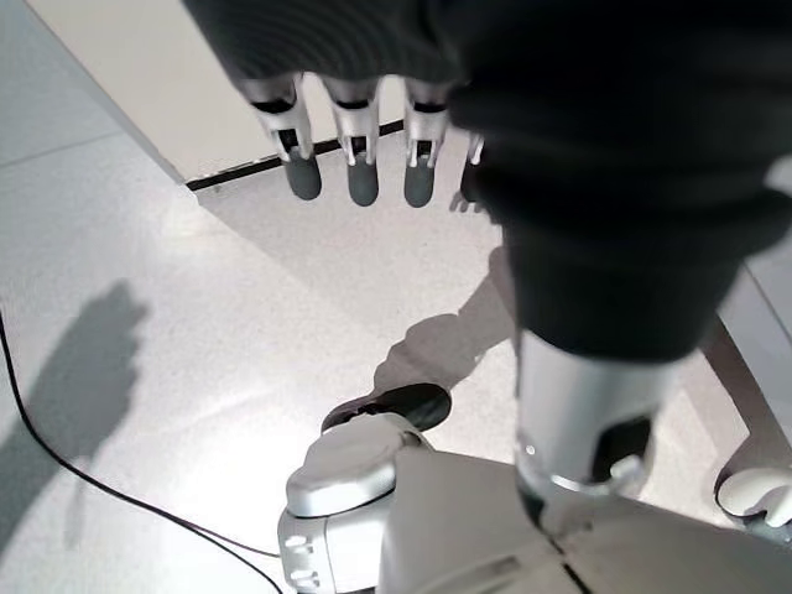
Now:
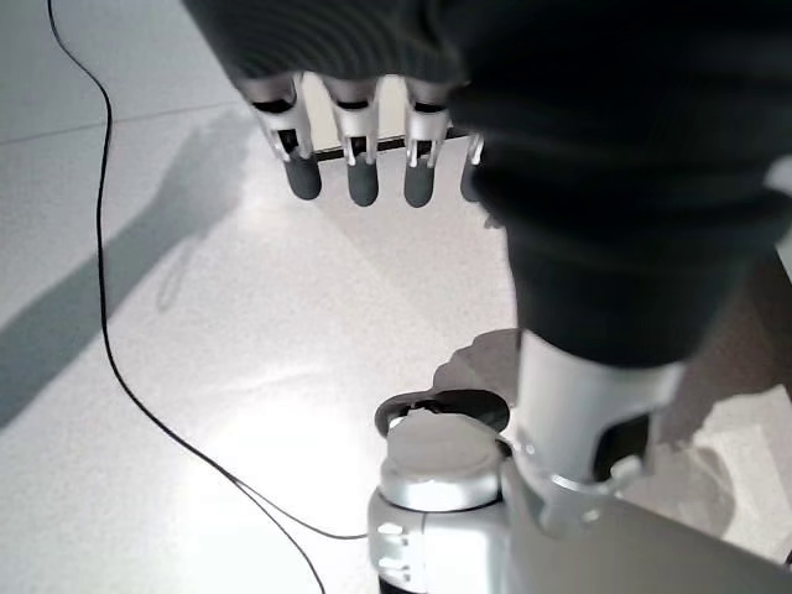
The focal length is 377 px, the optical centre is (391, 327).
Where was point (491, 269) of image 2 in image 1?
[413, 266]
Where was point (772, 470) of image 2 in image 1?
[687, 410]
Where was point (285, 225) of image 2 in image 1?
[198, 252]
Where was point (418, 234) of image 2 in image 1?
[338, 242]
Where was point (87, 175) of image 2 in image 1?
out of view
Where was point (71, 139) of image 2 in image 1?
out of view
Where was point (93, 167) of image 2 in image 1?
out of view
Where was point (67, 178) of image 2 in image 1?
out of view
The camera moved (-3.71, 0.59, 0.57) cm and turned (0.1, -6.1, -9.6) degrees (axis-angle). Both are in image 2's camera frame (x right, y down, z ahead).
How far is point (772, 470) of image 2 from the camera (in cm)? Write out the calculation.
Same point in image 1: (687, 410)
Lens distortion: small
With the camera's turn undone = (687, 410) rotated by (-0.1, 6.1, 9.6) degrees = (737, 475)
Disparity in x = 737 − 772 = -35 px
Pixels from centre = 737 − 391 = 346 px
Depth = (focal length × move right − pixels from centre × move ahead) / disparity = (377 × (-3.71) − 346 × 0.57) / (-35) = (-1398.67 − 197.22) / (-35) = -1595.89 / (-35) = 45.6 cm
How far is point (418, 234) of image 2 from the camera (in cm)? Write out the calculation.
Same point in image 1: (338, 242)
Lens distortion: small
With the camera's turn undone = (338, 242) rotated by (-0.1, 6.1, 9.6) degrees = (393, 239)
Disparity in x = 393 − 418 = -25 px
Pixels from centre = 393 − 391 = 2 px
Depth = (focal length × move right − pixels from centre × move ahead) / disparity = (377 × (-3.71) − 2 × 0.57) / (-25) = (-1398.67 − 1.14) / (-25) = -1399.81 / (-25) = 56.0 cm
